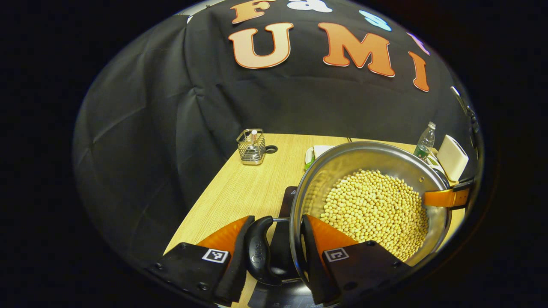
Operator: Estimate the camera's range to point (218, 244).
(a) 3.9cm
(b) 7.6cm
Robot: (b)
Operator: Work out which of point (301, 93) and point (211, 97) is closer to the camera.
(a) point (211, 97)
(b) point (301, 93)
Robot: (b)
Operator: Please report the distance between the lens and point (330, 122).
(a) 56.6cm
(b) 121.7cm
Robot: (a)
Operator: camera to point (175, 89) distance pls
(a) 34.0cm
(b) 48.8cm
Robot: (b)
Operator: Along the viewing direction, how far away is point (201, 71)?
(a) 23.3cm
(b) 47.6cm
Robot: (b)
